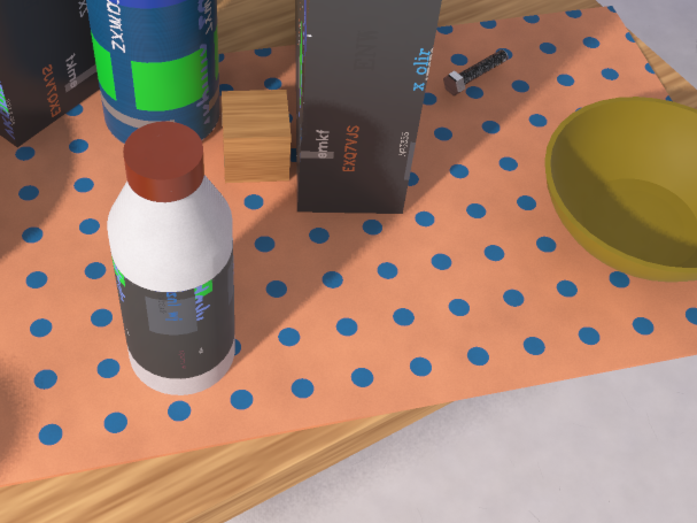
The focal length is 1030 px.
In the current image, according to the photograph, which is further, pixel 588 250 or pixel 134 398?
pixel 588 250

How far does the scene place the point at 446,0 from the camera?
2.211ft

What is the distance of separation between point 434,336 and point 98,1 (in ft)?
0.760

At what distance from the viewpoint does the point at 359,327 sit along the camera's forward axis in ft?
1.685

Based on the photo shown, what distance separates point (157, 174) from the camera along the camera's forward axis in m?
0.378

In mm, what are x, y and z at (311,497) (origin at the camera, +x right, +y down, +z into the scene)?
(-49, 311, 1372)

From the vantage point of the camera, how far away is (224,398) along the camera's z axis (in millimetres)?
484

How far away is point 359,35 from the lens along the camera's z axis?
1.498 feet

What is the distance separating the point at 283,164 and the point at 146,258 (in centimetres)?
16.8

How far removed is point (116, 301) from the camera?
1.677 feet

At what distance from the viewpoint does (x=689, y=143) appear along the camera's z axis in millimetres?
573

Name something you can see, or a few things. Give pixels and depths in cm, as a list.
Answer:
- can (153, 16): 49.1 cm
- bowl (658, 189): 57.8 cm

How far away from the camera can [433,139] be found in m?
0.595

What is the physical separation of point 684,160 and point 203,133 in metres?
0.266

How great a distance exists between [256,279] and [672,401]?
1.119 m

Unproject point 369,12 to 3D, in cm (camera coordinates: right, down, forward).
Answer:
(0.9, -10.8, 44.7)
